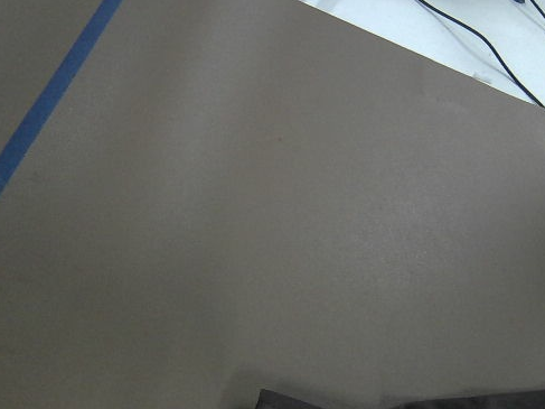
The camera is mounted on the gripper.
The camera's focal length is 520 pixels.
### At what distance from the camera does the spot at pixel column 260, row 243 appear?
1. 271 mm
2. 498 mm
1.

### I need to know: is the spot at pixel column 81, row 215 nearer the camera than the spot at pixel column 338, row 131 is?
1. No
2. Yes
2.

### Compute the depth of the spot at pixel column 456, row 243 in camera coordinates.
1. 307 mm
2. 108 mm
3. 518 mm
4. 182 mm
1.

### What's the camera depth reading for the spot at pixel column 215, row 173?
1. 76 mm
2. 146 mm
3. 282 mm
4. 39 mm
3.

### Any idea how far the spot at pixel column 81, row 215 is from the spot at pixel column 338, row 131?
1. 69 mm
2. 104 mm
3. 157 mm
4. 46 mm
3.

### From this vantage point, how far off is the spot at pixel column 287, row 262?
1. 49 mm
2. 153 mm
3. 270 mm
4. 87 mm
3.

